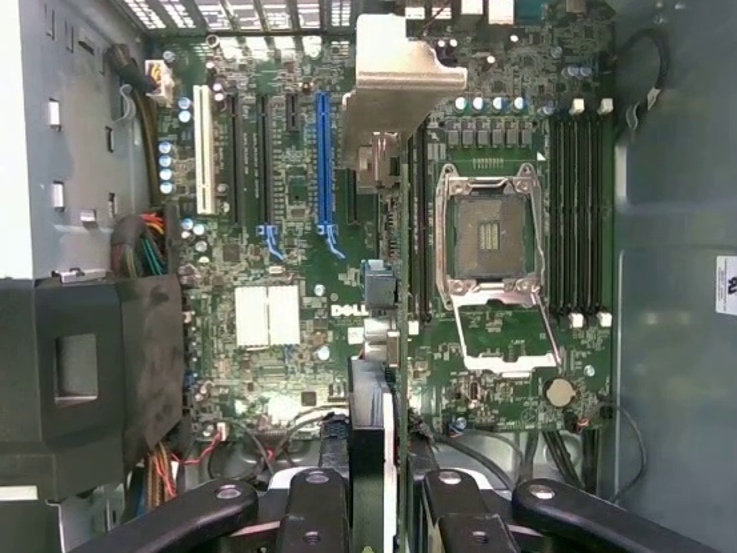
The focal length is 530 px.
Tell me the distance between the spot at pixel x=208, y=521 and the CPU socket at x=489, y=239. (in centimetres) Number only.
31.4
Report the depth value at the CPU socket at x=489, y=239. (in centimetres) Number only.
37.3
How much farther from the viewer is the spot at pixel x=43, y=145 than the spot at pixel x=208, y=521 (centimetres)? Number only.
14.0
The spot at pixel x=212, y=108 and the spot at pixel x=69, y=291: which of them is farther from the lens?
spot at pixel x=212, y=108
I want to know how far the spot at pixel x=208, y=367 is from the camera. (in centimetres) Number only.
36.7
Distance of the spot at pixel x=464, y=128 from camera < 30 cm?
No.
